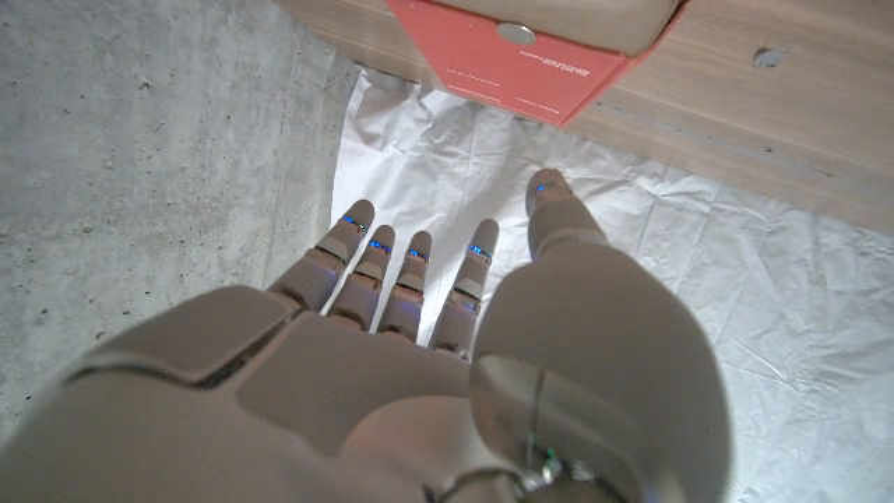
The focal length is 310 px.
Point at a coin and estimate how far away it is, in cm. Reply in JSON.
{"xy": [516, 32], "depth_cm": 17.9}
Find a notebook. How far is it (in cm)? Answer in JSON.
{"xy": [538, 56], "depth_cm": 20.6}
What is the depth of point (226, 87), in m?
0.404
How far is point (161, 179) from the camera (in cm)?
35.7
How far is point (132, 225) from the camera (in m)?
0.341
